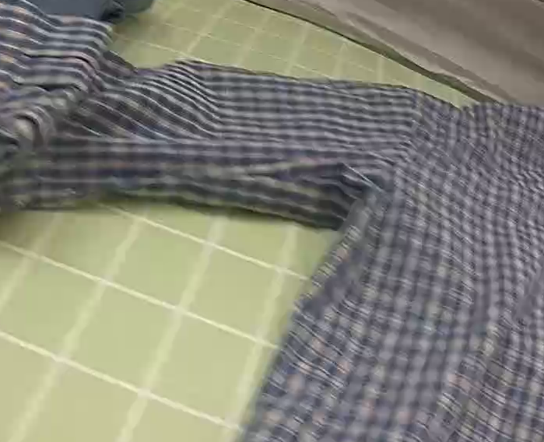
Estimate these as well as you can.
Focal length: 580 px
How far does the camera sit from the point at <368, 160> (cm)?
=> 34.8 centimeters.
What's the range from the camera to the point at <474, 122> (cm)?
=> 45.5 centimeters.
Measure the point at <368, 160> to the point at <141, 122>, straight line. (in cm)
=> 13.5 centimeters.
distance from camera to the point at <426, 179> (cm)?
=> 35.5 centimeters.
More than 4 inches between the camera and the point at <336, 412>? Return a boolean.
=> True
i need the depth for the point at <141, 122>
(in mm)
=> 321 millimeters.
